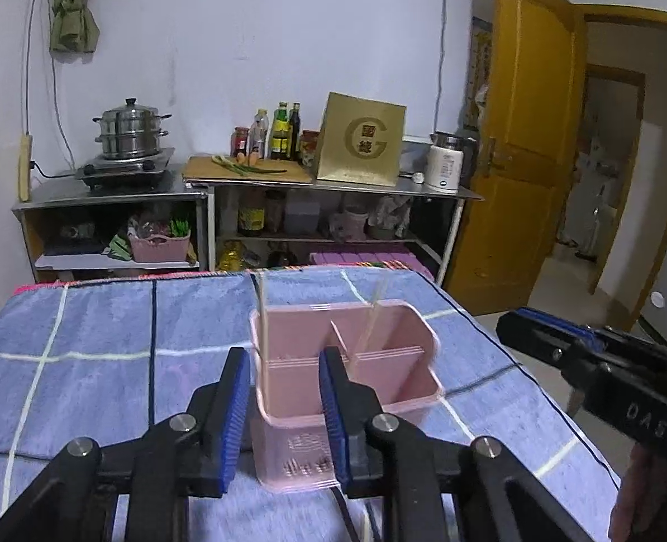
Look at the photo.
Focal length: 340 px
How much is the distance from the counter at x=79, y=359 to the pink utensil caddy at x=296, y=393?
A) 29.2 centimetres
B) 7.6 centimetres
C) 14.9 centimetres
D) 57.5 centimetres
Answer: A)
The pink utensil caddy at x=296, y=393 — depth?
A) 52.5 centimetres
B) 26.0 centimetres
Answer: B)
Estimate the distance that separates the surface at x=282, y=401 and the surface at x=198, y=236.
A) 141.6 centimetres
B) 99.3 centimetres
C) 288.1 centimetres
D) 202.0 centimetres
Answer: B)
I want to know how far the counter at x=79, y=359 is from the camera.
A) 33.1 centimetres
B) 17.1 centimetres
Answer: A)
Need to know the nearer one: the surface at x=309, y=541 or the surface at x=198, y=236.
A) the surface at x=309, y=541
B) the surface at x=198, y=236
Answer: A)
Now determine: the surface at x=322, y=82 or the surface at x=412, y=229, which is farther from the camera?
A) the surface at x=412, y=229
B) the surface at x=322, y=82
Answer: A)
